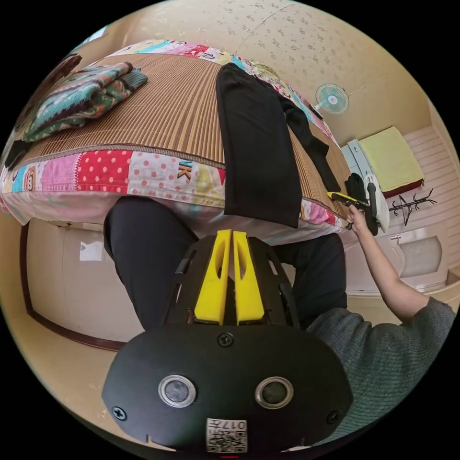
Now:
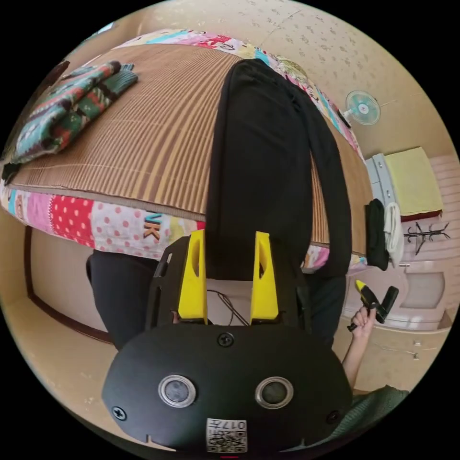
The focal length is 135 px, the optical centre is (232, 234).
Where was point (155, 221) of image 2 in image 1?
[187, 165]
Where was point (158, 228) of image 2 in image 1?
[190, 170]
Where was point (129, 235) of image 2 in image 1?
[165, 175]
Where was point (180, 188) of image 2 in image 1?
[203, 146]
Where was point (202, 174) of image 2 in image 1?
[216, 140]
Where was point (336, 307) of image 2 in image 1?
[339, 262]
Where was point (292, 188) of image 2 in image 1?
[279, 155]
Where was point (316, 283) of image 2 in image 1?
[315, 245]
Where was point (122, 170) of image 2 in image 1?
[157, 133]
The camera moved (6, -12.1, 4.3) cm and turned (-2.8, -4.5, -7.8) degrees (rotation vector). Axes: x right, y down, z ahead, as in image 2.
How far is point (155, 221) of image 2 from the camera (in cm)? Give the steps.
In image 1: (187, 165)
Lens distortion: too large to triangulate
Depth by eye ≈ 16.5 cm
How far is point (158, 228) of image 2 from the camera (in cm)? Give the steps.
In image 1: (190, 170)
Lens distortion: too large to triangulate
Depth by eye ≈ 16.9 cm
